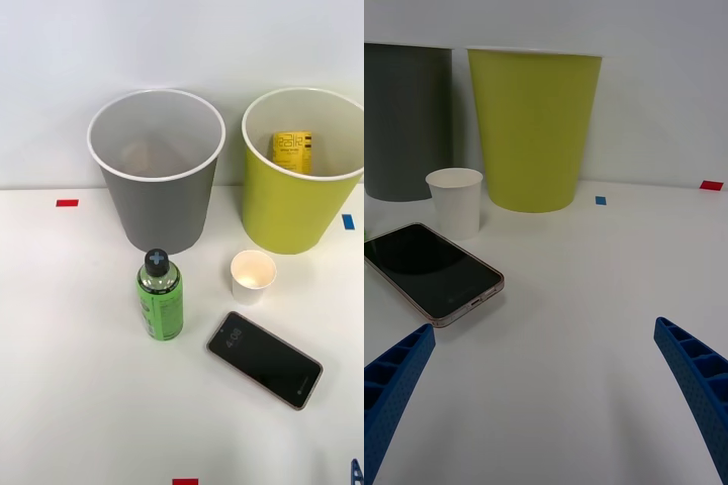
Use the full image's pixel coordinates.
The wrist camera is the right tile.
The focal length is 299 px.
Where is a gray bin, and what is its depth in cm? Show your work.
Position in the image: (401, 121)
Opposite edges: (408, 46), (408, 201)
Apparent size = 201 - 46 = 155 px
Actual size ~ 22.8 cm
Distance = focal length * actual size / apparent size = 299 * 22.8 / 155 = 44.0 cm
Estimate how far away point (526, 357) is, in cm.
25.6
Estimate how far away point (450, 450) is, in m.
0.192
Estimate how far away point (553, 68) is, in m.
0.366
